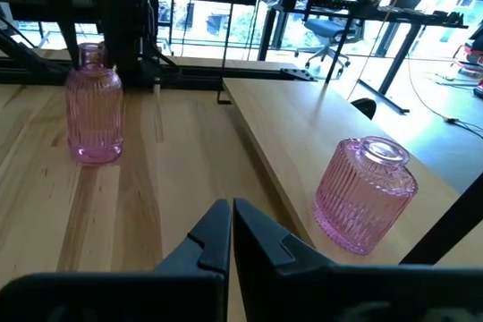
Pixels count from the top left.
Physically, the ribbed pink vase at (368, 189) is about 8.8cm in length.
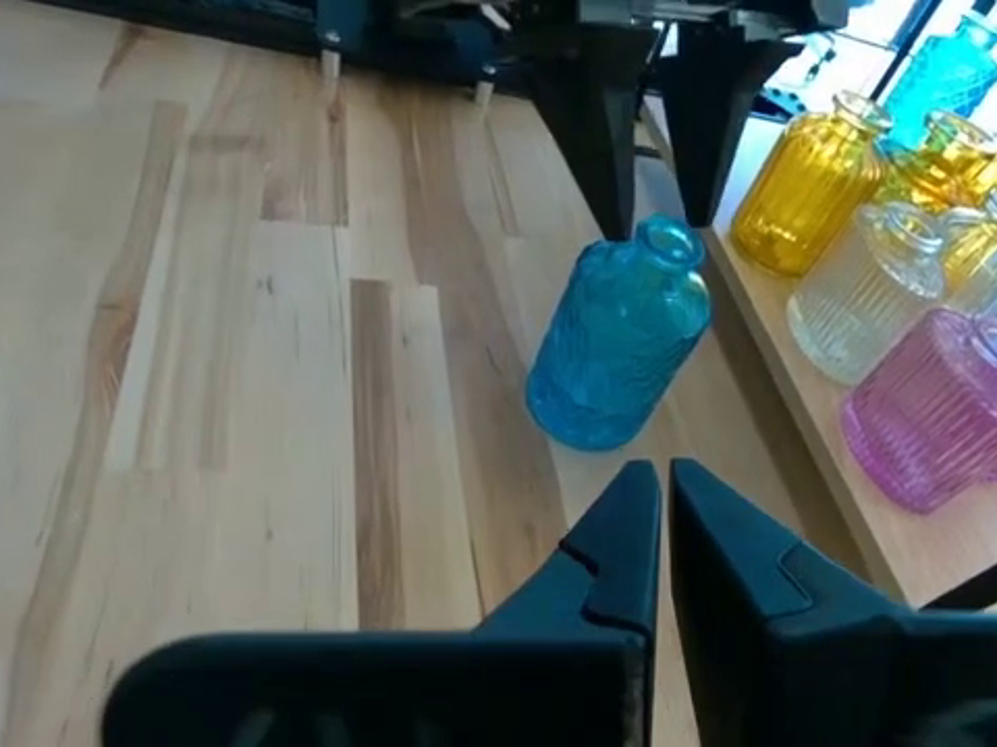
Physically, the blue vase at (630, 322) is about 10.9cm in length.
